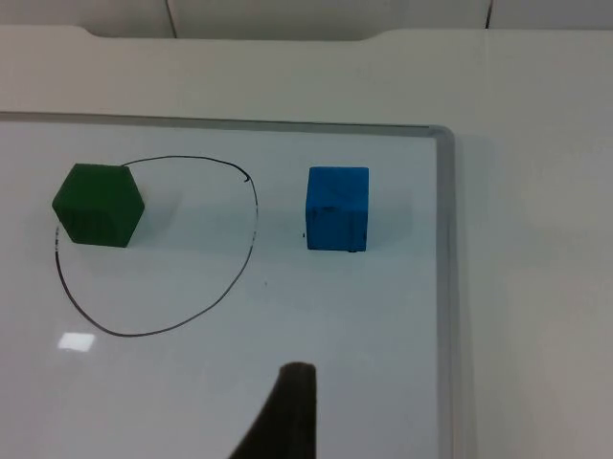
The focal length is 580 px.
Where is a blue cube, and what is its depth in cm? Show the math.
Location: (337, 193)
Edge pixels: (335, 250), (338, 168)
Size in the image = √((338 - 335)² + (250 - 168)²) = 82 px
Physical size ≈ 6.6 cm
Distance = focal length · physical size / size in the image = 580 · 6.6 / 82 = 46.7 cm
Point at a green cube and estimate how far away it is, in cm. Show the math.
Location: (99, 206)
Edge pixels: (53, 201), (142, 208)
Size in the image = √((142 - 53)² + (208 - 201)²) = 89 px
Physical size ≈ 7.2 cm
Distance = focal length · physical size / size in the image = 580 · 7.2 / 89 = 46.9 cm
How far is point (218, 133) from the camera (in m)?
0.585
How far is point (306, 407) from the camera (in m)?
0.094
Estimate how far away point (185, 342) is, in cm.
42.9
